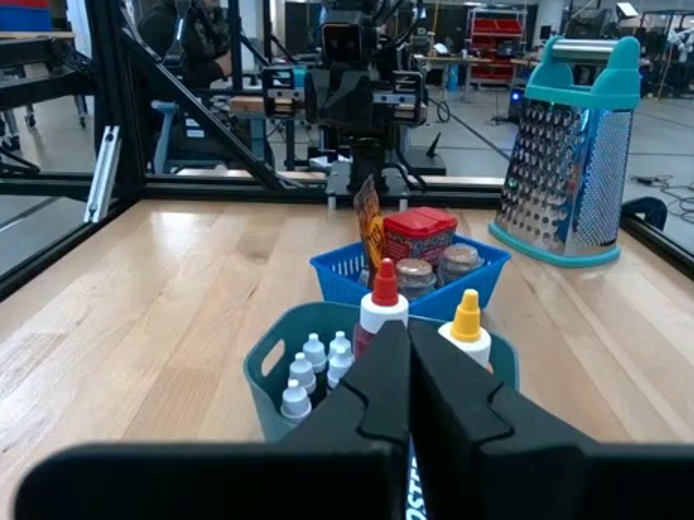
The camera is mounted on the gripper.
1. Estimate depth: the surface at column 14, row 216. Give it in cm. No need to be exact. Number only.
319
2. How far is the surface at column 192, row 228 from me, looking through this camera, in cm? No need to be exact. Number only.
64
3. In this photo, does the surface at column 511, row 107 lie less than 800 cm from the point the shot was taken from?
yep
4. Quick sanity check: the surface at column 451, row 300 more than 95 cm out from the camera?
nope
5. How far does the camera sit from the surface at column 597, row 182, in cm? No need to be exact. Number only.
53
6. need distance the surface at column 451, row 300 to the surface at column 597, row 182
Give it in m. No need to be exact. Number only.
0.27
